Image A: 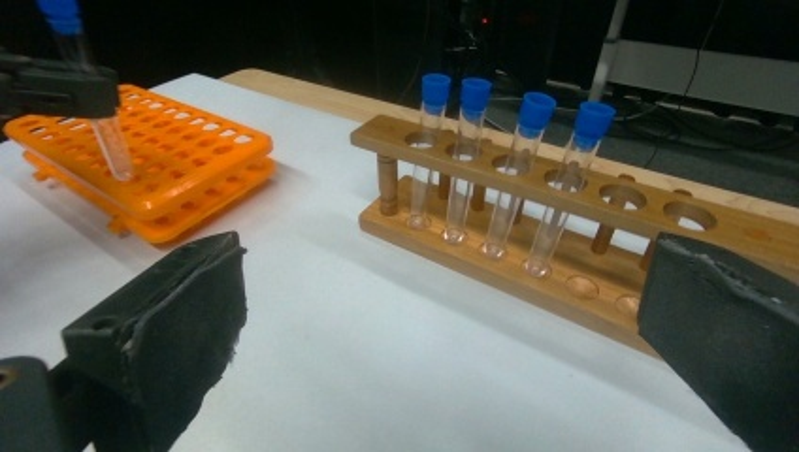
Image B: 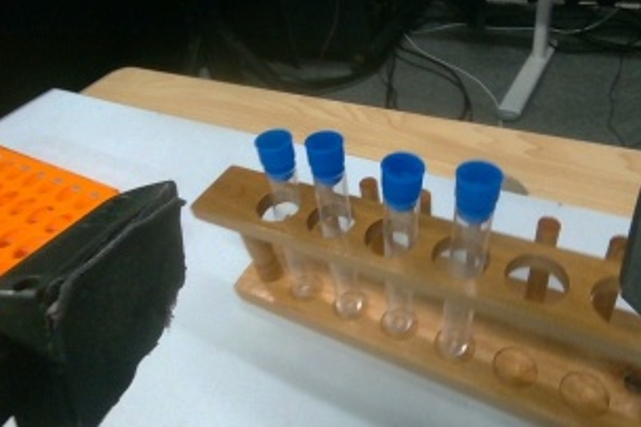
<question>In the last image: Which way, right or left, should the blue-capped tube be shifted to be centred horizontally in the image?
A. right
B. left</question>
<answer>B</answer>
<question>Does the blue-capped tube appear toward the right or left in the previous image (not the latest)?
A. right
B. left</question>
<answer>A</answer>
